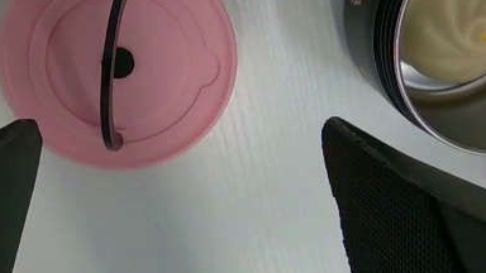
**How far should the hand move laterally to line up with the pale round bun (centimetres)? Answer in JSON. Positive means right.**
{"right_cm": 13.5}

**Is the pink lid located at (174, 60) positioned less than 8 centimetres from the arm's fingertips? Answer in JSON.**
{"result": false}

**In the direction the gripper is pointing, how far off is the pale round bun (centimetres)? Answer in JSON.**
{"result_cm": 8.6}

